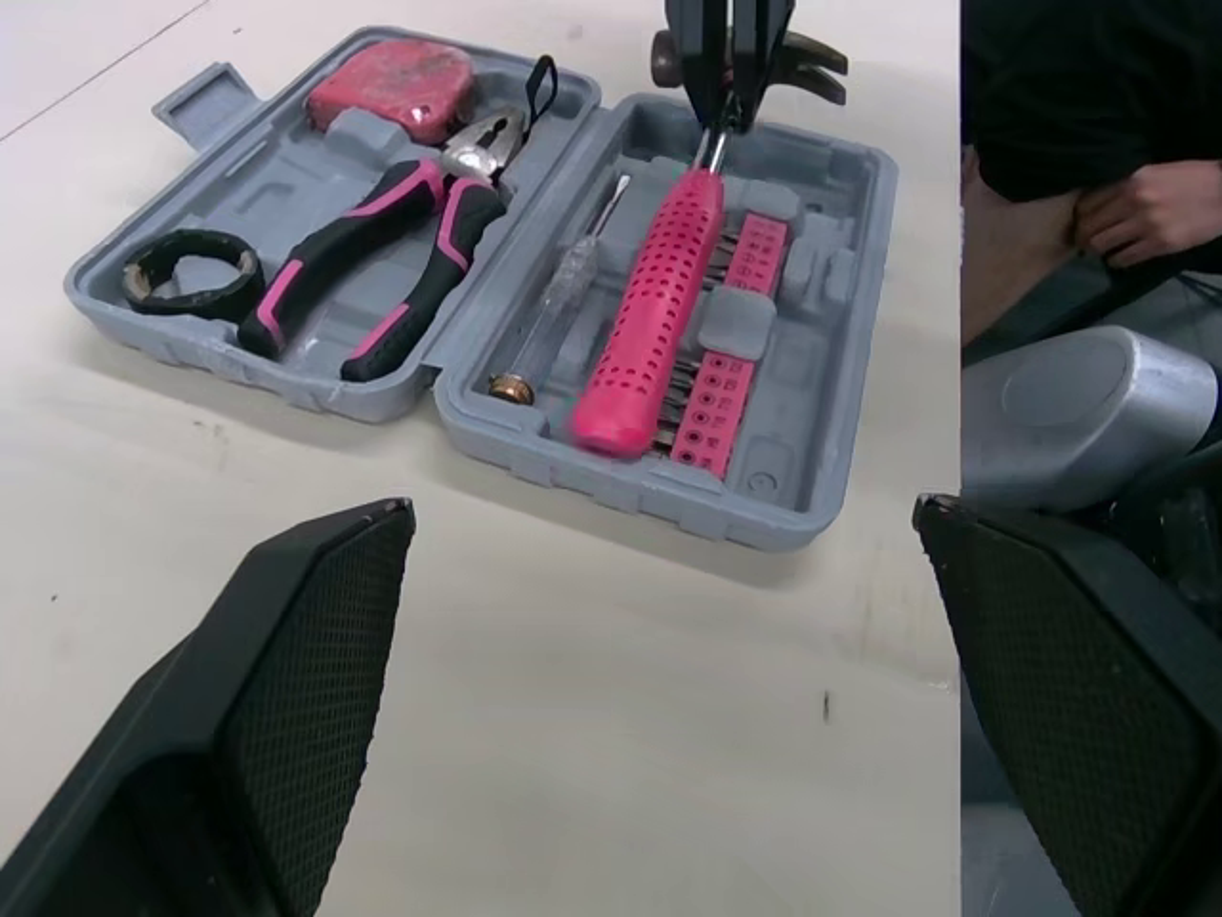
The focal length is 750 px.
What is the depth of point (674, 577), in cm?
21.1
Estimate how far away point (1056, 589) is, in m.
0.072
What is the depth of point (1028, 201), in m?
0.835
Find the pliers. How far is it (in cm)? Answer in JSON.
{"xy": [434, 193], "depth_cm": 27.8}
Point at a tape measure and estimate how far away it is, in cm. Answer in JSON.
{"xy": [392, 79], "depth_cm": 31.3}
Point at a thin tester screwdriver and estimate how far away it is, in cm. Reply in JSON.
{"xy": [564, 287], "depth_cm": 25.2}
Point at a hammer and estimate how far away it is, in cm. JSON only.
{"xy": [657, 287], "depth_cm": 23.7}
